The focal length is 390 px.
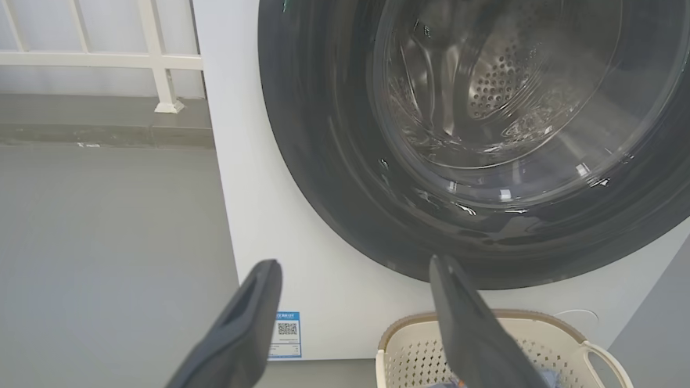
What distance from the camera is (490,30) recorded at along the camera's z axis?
370mm

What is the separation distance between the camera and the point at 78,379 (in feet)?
1.848

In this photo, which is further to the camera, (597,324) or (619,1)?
(597,324)

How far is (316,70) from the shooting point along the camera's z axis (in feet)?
1.072

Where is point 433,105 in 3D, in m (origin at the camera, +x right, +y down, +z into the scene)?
(0.095, -0.093, 0.410)

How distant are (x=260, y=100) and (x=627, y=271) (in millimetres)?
527

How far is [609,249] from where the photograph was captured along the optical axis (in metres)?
0.418

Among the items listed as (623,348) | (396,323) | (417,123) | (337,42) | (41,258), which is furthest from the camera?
(41,258)

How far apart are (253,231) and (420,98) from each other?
233 mm

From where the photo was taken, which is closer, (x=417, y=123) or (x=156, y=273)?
(x=417, y=123)

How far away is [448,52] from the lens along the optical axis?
38.0 cm

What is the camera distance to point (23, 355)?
589mm

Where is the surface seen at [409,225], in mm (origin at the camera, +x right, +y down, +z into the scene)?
(70, 35, 411)

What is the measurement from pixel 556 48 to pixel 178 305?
67.9 cm

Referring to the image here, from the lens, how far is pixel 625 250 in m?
0.417

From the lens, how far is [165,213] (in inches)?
34.52

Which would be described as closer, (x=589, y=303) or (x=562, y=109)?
(x=562, y=109)

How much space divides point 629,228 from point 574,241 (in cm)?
5.9

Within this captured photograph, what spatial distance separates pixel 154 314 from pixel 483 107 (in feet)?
2.011

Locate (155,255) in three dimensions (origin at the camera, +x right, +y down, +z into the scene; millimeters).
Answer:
(-374, 123, 783)

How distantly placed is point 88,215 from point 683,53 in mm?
1042

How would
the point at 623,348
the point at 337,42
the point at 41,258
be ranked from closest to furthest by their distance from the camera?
the point at 337,42 < the point at 623,348 < the point at 41,258

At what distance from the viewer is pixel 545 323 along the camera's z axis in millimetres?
523
